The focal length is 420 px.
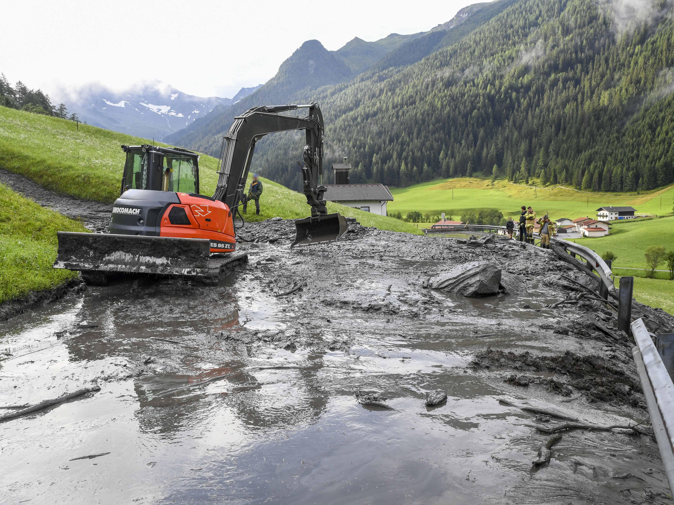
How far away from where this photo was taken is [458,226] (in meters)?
42.8

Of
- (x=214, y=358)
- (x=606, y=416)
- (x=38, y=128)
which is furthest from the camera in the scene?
(x=38, y=128)

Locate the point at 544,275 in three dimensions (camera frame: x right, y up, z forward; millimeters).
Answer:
(6363, -708, 12875)

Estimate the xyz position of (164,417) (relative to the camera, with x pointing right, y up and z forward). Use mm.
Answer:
(-1886, -1802, 4586)

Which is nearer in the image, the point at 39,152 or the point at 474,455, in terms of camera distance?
the point at 474,455

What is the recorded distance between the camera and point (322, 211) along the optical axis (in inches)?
633

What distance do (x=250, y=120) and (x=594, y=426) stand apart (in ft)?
37.8

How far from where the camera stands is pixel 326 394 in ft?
17.1

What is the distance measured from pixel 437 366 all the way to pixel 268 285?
6069 mm

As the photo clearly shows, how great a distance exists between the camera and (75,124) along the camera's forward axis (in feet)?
135

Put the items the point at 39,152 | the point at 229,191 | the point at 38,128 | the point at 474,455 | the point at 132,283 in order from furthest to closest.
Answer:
the point at 38,128, the point at 39,152, the point at 229,191, the point at 132,283, the point at 474,455

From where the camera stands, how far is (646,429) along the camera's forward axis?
4461mm

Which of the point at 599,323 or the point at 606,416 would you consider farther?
the point at 599,323

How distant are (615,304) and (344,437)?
9621mm

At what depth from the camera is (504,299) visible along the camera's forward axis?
1032 centimetres

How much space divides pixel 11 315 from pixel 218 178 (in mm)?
6187

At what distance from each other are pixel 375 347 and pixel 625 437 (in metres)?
3.44

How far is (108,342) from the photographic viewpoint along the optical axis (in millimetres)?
6738

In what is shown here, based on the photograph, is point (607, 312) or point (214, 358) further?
point (607, 312)

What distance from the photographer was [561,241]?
56.9 feet

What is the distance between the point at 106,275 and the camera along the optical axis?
1016cm

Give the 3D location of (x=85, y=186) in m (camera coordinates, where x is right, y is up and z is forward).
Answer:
(-15.02, 3.92, 25.11)

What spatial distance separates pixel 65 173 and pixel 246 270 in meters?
19.6
